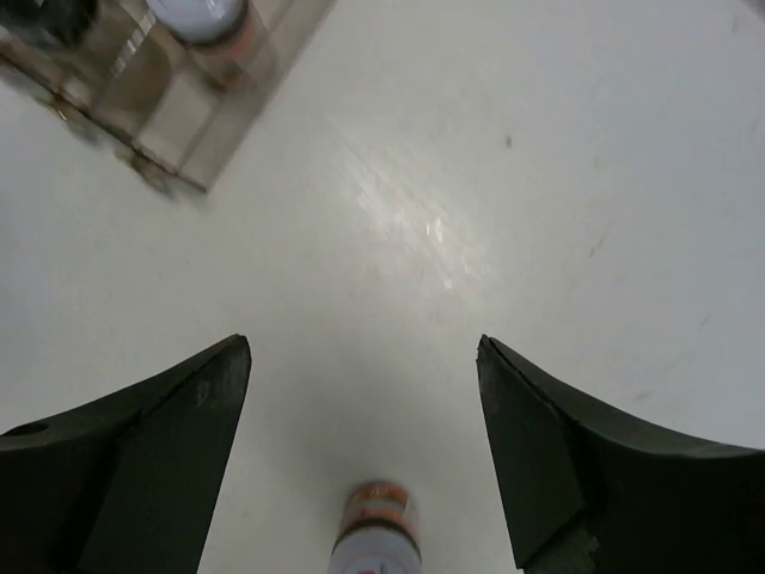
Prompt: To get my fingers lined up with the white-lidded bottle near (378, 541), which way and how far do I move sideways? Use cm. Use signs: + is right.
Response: 0.4

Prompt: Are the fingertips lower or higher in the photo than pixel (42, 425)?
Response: higher

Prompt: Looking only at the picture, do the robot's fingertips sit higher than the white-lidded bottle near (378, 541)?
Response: yes

